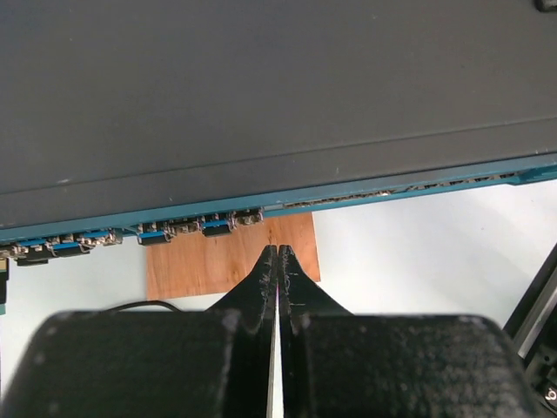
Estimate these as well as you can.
How far away does the surface at [21, 259] sit from the point where this was shot (cm)?
16.5 cm.
27 cm: is the surface at [91, 185] farther than that from the camera?
No.
How far into the scene is the surface at [154, 280], counting from the camera (cm)?
43.0 cm.
quick q: the surface at [308, 87] farther from cam than the surface at [488, 293]?
No.
